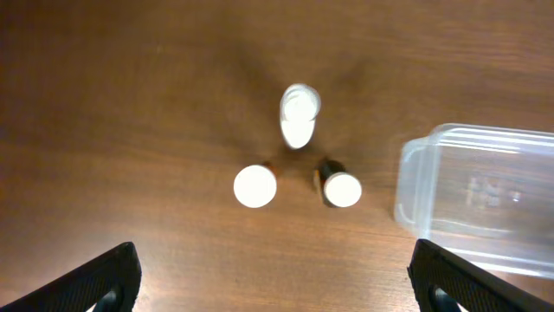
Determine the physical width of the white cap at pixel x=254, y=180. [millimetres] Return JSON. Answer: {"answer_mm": 35}
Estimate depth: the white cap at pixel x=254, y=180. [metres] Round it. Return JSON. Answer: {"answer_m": 0.23}
